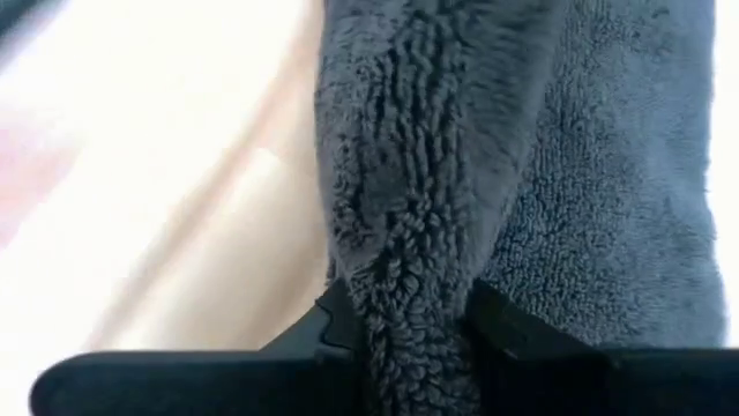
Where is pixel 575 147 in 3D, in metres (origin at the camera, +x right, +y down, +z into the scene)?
(0.065, -0.020, 0.117)

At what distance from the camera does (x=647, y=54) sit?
12.8cm

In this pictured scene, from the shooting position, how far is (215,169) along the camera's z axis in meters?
0.112

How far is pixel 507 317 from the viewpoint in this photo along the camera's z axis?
0.068 m

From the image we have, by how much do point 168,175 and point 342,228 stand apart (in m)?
0.063

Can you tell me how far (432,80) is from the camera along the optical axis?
3.16 inches

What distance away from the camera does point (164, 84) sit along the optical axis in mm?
114

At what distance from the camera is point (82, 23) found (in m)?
0.113

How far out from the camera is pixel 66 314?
0.332ft

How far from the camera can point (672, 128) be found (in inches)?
5.05

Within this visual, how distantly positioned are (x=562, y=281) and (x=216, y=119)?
115mm

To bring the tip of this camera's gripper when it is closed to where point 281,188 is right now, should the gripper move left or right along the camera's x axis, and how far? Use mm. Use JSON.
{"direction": "left", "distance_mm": 37}

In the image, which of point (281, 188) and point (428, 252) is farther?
point (281, 188)

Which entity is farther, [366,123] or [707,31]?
[707,31]

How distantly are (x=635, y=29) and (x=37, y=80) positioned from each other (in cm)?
19.2

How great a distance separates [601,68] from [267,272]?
125 mm

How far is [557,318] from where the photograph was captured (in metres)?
0.109

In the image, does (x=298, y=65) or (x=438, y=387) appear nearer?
(x=438, y=387)

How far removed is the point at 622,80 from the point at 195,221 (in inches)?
5.70

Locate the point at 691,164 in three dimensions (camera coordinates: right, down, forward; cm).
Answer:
(11.2, -1.6, 12.9)

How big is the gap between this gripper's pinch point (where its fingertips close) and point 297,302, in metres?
0.033

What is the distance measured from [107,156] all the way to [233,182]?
0.121 feet

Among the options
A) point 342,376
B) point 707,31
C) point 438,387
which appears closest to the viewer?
point 342,376

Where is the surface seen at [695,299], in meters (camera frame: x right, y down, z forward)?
(0.107, 0.029, 0.121)

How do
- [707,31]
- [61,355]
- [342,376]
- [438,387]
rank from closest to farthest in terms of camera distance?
[342,376] → [438,387] → [61,355] → [707,31]

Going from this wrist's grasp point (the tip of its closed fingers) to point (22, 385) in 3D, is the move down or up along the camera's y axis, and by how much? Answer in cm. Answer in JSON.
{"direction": "down", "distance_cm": 2.8}

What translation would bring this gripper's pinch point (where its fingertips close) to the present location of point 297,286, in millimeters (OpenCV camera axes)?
(-32, 4, 1)
